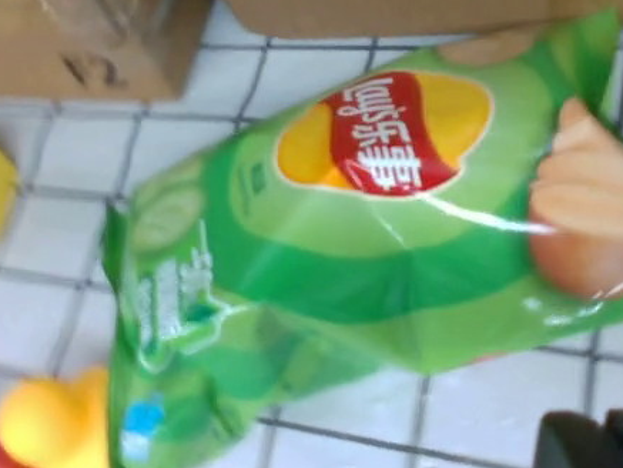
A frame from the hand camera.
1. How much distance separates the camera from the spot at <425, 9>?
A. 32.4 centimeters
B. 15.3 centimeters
A
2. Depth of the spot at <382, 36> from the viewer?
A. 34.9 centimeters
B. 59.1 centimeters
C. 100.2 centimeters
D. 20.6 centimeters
A
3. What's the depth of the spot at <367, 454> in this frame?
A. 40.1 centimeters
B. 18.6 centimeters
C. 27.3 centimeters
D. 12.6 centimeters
C
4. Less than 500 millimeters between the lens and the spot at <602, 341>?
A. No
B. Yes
B
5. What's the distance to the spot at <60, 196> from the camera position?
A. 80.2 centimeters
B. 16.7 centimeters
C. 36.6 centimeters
C
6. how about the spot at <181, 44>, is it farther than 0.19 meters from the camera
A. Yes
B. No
A
